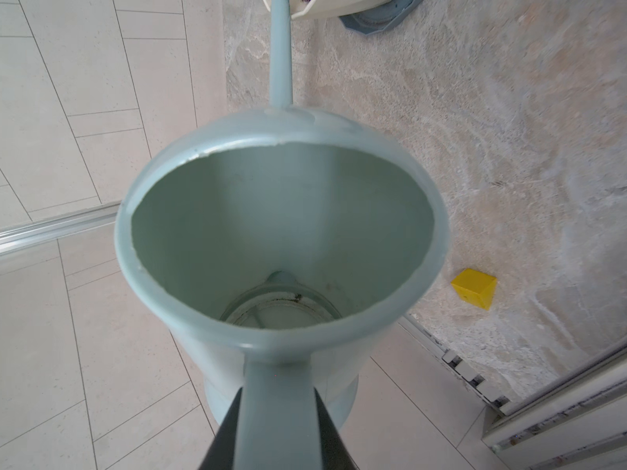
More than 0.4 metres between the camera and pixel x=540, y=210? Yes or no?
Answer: No.
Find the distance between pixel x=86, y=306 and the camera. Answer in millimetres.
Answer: 397
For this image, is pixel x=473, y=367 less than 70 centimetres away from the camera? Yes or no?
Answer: Yes.
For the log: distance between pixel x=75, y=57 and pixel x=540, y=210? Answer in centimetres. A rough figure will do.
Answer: 70
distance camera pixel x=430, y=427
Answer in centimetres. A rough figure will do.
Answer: 36
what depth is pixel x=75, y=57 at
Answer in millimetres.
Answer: 426
